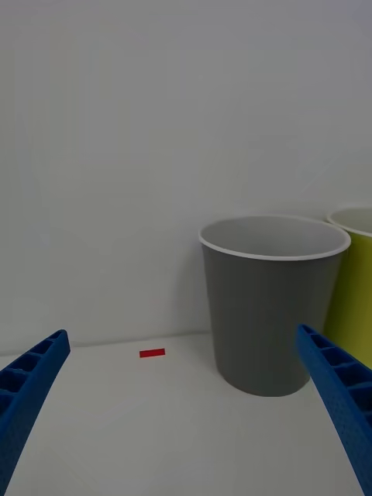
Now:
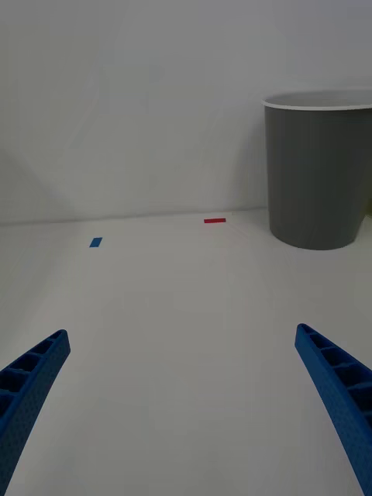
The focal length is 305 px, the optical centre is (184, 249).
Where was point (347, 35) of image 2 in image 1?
[276, 170]
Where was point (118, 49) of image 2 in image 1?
[38, 173]
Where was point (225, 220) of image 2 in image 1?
[164, 352]
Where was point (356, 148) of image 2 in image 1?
[301, 296]
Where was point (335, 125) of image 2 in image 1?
[278, 275]
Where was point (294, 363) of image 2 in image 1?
out of view
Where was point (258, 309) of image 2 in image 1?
out of view
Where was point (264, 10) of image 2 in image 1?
[196, 145]
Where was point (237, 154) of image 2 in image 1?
[175, 278]
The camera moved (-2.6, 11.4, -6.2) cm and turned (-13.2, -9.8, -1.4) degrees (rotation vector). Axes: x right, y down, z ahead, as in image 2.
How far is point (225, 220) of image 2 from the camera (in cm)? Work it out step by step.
Match in image 1: (164, 352)
Lens distortion: small
Without the rotation = (164, 352) rotated by (13.2, 9.8, 1.4) degrees = (215, 278)
Disparity in y = 278 - 220 = 58 px
Pixels from centre = 278 - 249 = 29 px
Depth = (focal length * move down - pixels from centre * move ahead) / disparity = (305 * 11.4 - 29 * (-6.2)) / 58 = (3477 - (-179.8)) / 58 = 3656.8 / 58 = 63.0 cm
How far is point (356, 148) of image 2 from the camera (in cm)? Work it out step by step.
Match in image 1: (301, 296)
Lens distortion: small
Without the rotation = (301, 296) rotated by (13.2, 9.8, 1.4) degrees = (364, 230)
Disparity in y = 230 - 148 = 82 px
Pixels from centre = 230 - 249 = -19 px
Depth = (focal length * move down - pixels from centre * move ahead) / disparity = (305 * 11.4 - (-19) * (-6.2)) / 82 = (3477 - 117.8) / 82 = 3359.2 / 82 = 41.0 cm
